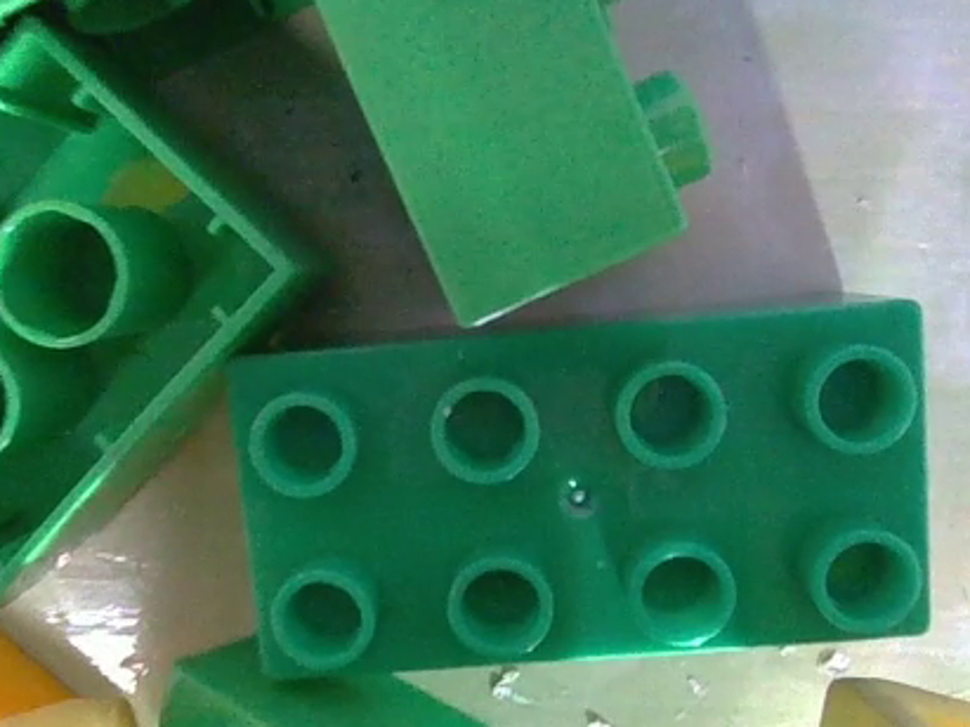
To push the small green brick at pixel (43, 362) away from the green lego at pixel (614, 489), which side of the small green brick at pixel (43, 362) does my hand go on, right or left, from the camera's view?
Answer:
right
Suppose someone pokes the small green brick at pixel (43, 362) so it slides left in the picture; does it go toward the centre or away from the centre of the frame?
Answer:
away from the centre
